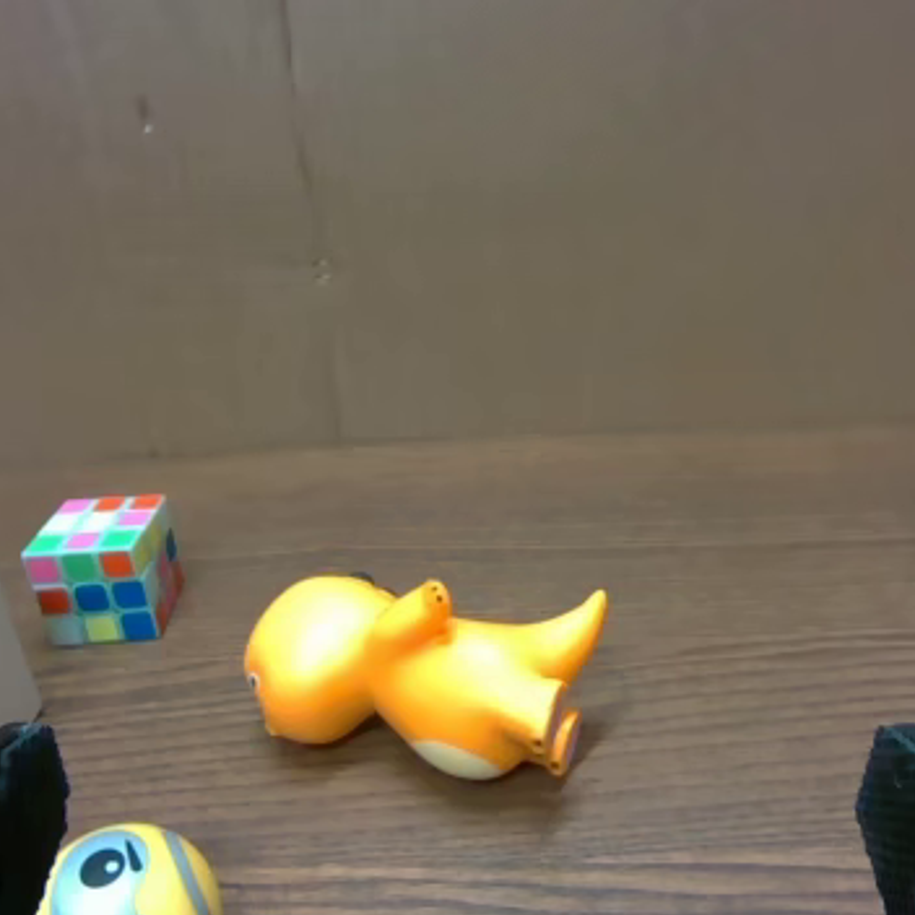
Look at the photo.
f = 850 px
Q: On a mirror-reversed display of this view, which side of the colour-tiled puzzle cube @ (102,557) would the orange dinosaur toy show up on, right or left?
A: left
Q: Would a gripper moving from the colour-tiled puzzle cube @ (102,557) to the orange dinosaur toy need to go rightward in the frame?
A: yes
